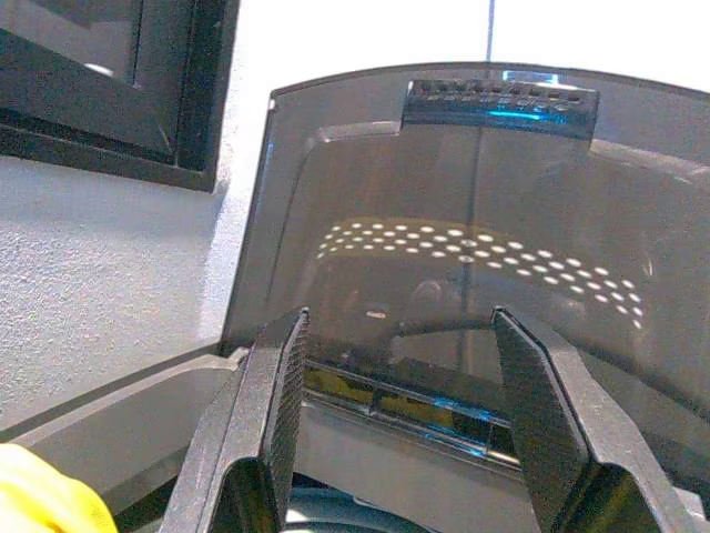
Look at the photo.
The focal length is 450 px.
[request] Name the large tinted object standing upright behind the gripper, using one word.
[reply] Lid
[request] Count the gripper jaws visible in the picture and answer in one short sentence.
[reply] There are two gripper jaws visible.
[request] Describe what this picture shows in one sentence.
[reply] A gripper with two dark jaws is in front of a raised, tinted see-through lid, with a white textured wall behind it and something bright yellow at the lower left.
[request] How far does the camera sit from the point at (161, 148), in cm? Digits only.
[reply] 56.4
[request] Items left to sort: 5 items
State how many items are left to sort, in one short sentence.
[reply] There are 5 items left to sort.
